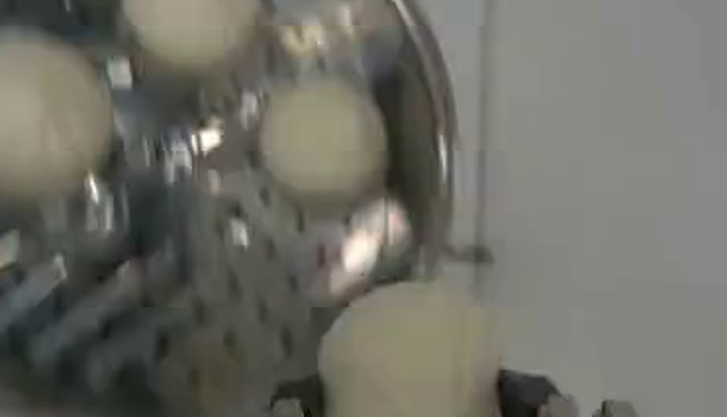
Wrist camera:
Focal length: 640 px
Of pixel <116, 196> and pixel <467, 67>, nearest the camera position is pixel <116, 196>.
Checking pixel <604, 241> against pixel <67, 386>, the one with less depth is pixel <67, 386>.
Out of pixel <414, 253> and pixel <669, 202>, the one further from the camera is pixel <669, 202>.
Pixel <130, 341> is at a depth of 0.324 meters.
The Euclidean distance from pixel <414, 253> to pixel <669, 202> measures 0.325 meters.
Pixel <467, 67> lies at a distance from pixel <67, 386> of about 0.490 meters.
